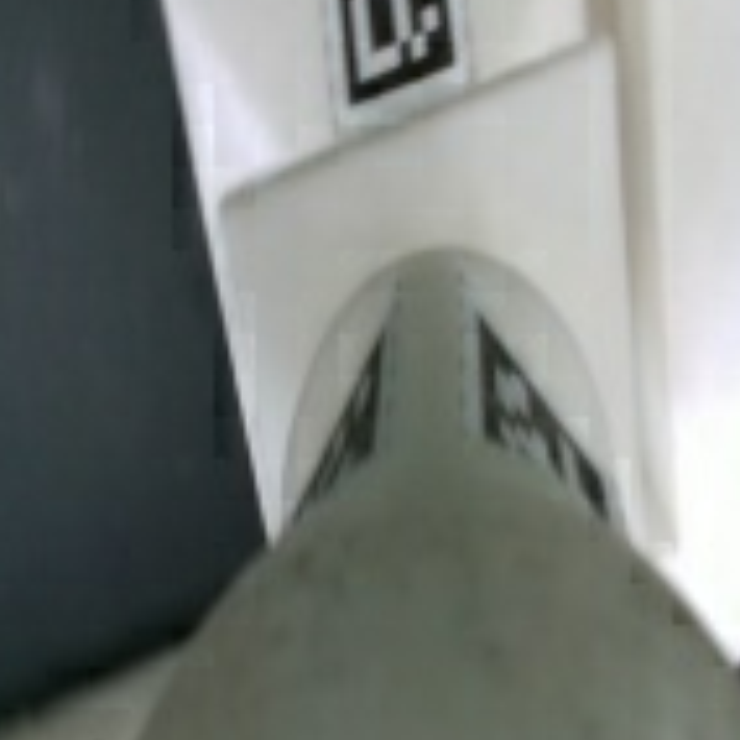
### Estimate the distance between the camera and the spot at pixel (252, 549). (Unit: inches) Answer in JSON.
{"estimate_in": 7.9}

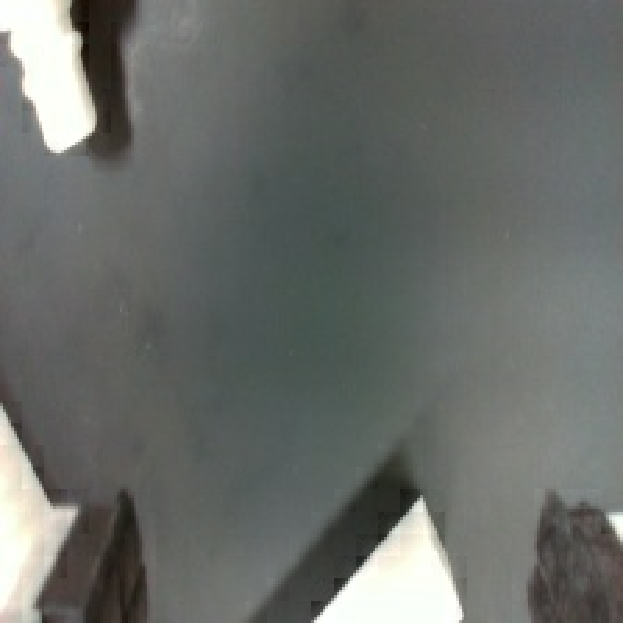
### Estimate the distance between the camera and the spot at pixel (265, 273). (Unit: inches) Answer in JSON.
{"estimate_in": 8.0}

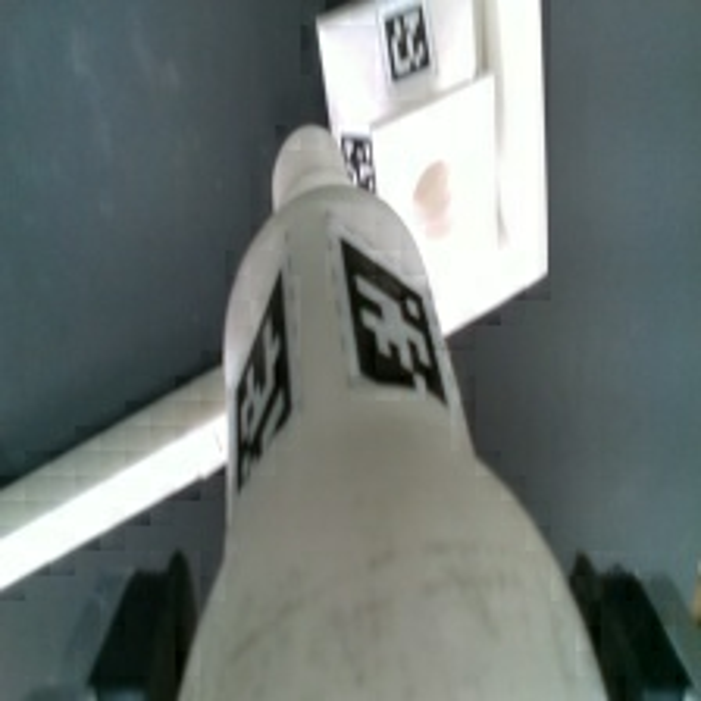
### Estimate the distance between the camera and the spot at pixel (26, 417). (Unit: inches) Answer in JSON.
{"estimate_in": 12.1}

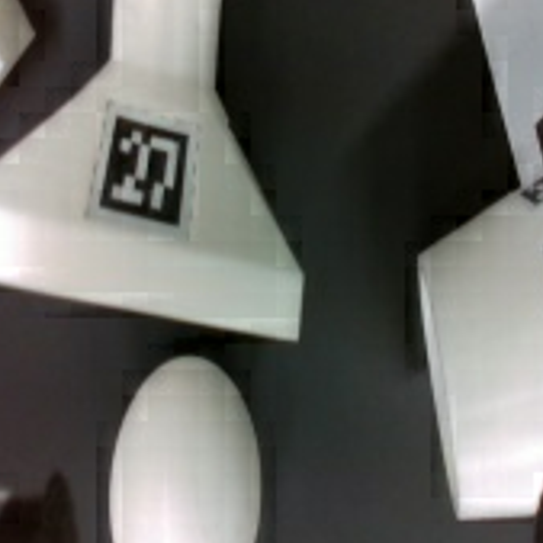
### Estimate the distance between the camera and the spot at pixel (445, 69). (Unit: inches) Answer in JSON.
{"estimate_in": 8.1}

